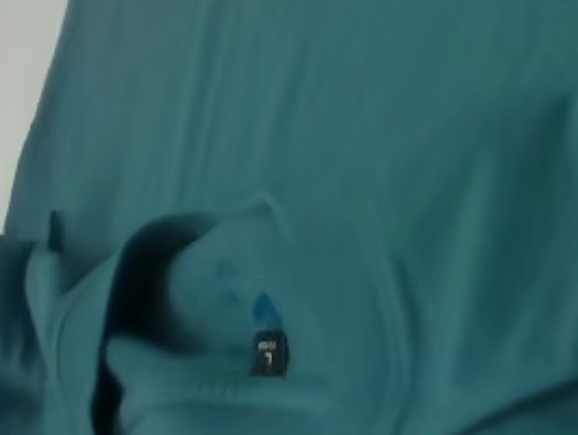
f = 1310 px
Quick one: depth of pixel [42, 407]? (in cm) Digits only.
51.7

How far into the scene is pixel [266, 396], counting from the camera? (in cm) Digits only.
37.4

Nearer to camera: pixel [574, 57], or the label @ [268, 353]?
pixel [574, 57]

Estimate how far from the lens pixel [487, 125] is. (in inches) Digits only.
13.1

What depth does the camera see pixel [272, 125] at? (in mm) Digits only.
449

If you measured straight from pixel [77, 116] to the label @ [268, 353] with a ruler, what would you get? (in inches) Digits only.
10.2

